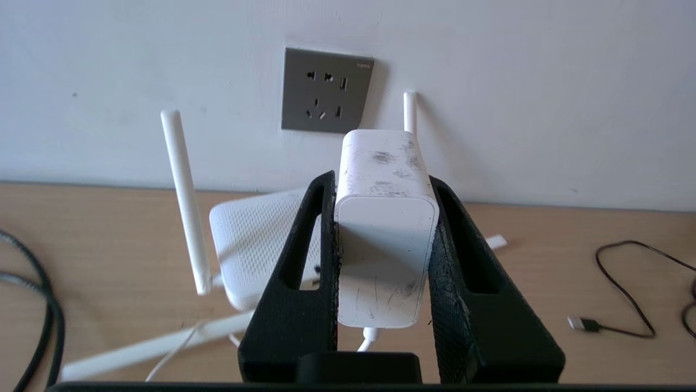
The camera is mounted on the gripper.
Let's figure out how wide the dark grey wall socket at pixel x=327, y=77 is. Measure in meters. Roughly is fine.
Looks like 0.08 m.
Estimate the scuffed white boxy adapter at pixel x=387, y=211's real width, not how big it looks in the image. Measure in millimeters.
About 28 mm, judging by the image.
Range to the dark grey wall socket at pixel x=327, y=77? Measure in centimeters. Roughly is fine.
Close to 35 cm.
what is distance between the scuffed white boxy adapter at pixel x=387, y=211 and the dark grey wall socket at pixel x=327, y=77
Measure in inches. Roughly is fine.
About 11 in apart.
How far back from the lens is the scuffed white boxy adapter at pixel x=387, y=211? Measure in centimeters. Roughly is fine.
10 cm from the camera.
